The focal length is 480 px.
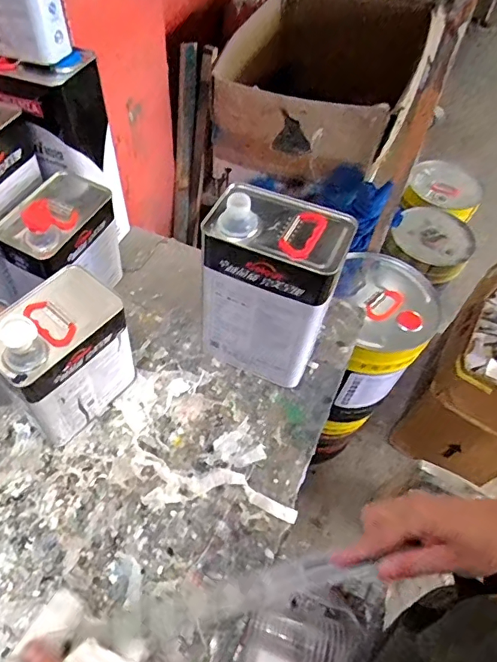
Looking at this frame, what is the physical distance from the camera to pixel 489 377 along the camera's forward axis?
1257 mm

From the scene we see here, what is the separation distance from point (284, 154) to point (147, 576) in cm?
80.3

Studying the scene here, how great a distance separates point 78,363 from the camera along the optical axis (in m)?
0.551

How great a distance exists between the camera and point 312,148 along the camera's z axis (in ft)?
3.208

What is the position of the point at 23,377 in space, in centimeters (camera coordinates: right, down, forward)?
(-25.5, 5.3, 50.6)

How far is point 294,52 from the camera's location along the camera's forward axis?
114.5cm

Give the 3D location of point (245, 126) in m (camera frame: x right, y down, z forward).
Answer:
(-0.012, -0.409, 0.968)

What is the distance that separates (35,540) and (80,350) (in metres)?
0.251

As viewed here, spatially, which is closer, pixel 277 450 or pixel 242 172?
pixel 277 450

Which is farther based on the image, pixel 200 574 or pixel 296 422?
pixel 296 422

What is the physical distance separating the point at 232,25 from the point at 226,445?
0.740m

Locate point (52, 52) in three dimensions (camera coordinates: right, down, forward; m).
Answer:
(-0.266, -0.377, 0.618)

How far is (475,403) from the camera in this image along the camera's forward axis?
1223mm

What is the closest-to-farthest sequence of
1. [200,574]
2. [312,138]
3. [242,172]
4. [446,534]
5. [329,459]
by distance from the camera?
[446,534] < [200,574] < [312,138] < [242,172] < [329,459]

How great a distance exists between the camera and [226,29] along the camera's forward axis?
34.82 inches

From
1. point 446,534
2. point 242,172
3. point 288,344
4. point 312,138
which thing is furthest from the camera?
point 242,172

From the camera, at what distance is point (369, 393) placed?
3.653ft

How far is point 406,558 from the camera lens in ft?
1.388

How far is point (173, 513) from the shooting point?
0.603 m

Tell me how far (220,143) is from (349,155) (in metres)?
0.270

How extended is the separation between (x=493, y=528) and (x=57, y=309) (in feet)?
1.603

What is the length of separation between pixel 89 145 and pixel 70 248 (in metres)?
0.176
